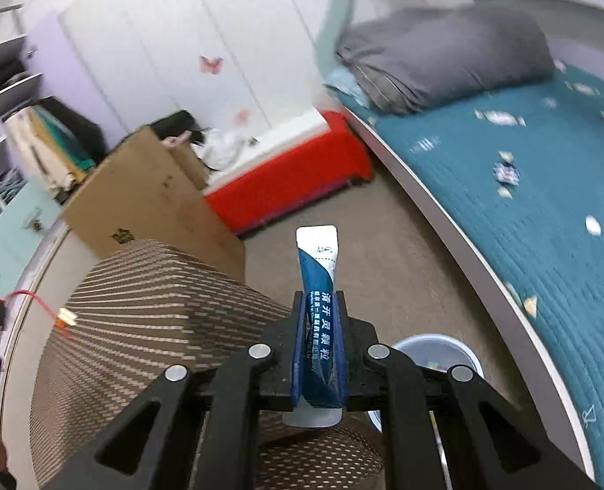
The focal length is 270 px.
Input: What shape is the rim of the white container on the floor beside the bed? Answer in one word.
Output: Round
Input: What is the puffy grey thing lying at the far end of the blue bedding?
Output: A pillow
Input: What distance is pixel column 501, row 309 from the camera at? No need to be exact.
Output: 389 millimetres
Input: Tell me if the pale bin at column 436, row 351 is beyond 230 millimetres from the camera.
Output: Yes
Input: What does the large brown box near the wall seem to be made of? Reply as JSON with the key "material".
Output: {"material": "cardboard"}
